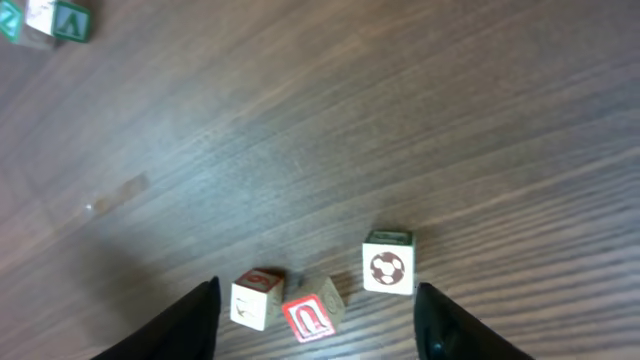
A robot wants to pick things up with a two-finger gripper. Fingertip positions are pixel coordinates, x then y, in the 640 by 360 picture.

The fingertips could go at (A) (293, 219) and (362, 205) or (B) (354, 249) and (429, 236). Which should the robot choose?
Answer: B

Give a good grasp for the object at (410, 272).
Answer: [[354, 253], [432, 259]]

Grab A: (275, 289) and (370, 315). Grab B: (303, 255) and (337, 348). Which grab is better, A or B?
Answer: B

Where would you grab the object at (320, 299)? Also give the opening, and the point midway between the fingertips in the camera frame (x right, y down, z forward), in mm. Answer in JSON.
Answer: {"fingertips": [[298, 261], [338, 343]], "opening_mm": 66, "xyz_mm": [1, 90, 236]}

